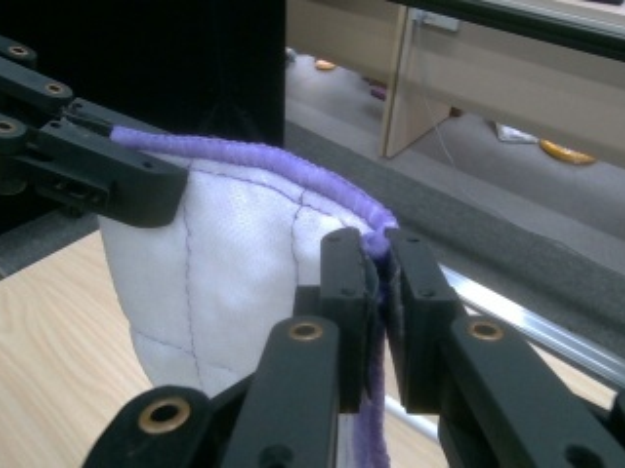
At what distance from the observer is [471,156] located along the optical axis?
1902 mm

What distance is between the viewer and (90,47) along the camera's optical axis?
1.171m

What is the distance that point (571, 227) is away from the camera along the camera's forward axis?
5.116 feet

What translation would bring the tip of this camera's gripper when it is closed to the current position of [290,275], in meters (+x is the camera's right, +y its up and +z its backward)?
(-0.019, -0.005, -0.006)

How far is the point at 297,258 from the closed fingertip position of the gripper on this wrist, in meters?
0.017

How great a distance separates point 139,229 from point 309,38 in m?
1.918

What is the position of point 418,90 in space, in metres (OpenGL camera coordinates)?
(0.417, 0.561, -1.643)

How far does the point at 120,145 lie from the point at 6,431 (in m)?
0.390

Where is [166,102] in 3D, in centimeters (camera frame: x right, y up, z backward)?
(-48.2, 43.8, -142.8)

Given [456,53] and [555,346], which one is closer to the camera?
[555,346]

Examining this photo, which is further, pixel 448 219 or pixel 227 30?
pixel 448 219

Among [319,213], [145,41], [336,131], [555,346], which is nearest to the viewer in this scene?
[319,213]

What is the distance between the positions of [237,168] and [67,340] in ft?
1.433

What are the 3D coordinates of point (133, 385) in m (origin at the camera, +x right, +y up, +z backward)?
(-0.174, -0.148, -0.420)

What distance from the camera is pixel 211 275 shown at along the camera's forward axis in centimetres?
14.3

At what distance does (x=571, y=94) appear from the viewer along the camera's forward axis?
4.224 ft

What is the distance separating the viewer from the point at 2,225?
4.804 ft

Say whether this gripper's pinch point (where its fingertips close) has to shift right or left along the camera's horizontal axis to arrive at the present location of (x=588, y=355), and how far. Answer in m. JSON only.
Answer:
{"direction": "right", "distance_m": 0.758}

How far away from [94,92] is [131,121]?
1.294 meters

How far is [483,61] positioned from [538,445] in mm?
1597

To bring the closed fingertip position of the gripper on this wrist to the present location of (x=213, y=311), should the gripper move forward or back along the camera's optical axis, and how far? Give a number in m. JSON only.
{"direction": "forward", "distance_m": 0.036}

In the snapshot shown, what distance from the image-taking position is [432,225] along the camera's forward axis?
1.550m

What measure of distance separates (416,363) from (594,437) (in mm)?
32

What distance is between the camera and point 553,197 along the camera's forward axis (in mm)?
1695

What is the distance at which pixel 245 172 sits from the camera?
0.112m

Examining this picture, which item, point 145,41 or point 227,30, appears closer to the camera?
point 145,41

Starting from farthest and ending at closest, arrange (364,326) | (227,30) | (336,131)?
(336,131)
(227,30)
(364,326)
